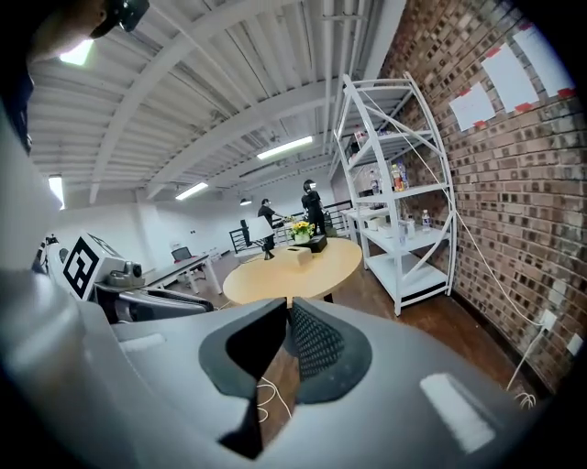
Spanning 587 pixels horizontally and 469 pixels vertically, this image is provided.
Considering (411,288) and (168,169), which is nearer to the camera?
(411,288)

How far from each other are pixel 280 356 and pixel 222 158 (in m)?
3.928

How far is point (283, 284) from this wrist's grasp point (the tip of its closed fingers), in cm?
59.5

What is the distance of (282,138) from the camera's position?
2.993 m

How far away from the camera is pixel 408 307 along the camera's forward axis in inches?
36.57

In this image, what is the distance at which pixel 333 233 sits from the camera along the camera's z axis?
11.943ft

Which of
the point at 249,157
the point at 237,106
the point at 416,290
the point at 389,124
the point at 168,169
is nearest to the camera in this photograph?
the point at 416,290

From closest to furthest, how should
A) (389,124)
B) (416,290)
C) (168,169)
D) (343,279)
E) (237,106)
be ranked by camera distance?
(343,279) → (416,290) → (389,124) → (237,106) → (168,169)

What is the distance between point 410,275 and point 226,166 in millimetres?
4473

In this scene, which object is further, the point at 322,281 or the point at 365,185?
the point at 365,185

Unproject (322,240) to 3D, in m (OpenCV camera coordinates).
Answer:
(0.222, 0.072, 1.039)

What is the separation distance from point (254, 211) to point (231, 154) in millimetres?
2538

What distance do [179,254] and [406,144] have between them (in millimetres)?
4596

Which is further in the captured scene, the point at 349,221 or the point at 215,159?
the point at 215,159

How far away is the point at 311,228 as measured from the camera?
3.524ft

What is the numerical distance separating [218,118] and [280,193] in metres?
3.437

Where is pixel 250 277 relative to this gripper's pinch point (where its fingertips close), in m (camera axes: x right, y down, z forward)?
(-0.262, 0.243, 0.742)

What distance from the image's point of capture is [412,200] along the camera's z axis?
126.7 cm

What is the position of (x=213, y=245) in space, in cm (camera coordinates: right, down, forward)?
(-319.5, 56.7, 514.6)

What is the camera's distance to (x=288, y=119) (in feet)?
7.426

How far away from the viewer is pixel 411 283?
0.981 m

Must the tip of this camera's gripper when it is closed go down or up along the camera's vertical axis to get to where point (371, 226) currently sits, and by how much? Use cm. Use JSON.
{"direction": "up", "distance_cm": 10.1}

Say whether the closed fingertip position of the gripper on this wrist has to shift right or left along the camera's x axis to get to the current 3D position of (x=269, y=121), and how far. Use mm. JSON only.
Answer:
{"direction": "left", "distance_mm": 362}

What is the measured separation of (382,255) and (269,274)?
158.6 centimetres

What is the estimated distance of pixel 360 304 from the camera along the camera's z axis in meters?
1.215

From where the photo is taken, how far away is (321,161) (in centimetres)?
455.1

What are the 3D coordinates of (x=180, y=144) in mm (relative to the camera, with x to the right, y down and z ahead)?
(-2072, -1596, 1901)
